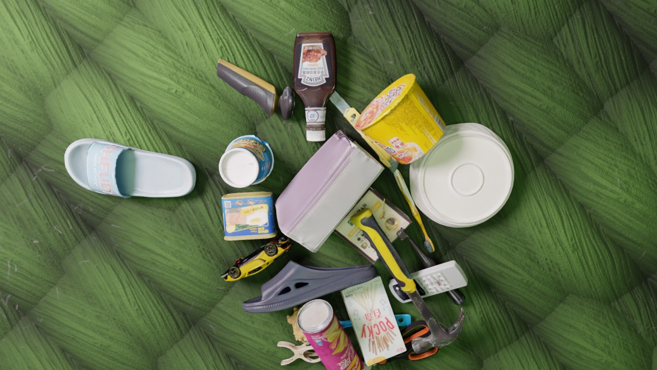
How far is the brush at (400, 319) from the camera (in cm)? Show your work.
Edge pixels: (287, 316), (409, 324)
Physical span across the view ≈ 25.2 cm
Span in the image = √((409 - 287)² + (324 - 316)²) = 122 px
Focal length ≈ 470 px
Distance from the camera = focal length × physical span / span in the image = 470 × 25.2 / 122 = 97.1 cm
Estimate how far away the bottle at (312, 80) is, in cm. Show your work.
Edge pixels: (314, 32), (314, 141)
Physical span across the view ≈ 20.3 cm
Span in the image = 141 - 32 = 109 px
Distance from the camera = focal length × physical span / span in the image = 470 × 20.3 / 109 = 87.5 cm
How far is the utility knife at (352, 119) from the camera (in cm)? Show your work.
Edge pixels: (332, 92), (396, 169)
Physical span across the view ≈ 19.0 cm
Span in the image = √((396 - 332)² + (169 - 92)²) = 100 px
Distance from the camera = focal length × physical span / span in the image = 470 × 19.0 / 100 = 89.3 cm
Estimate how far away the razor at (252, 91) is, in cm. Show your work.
Edge pixels: (217, 74), (294, 106)
Physical span across the view ≈ 15.6 cm
Span in the image = √((294 - 217)² + (106 - 74)²) = 83 px
Distance from the camera = focal length × physical span / span in the image = 470 × 15.6 / 83 = 88.3 cm
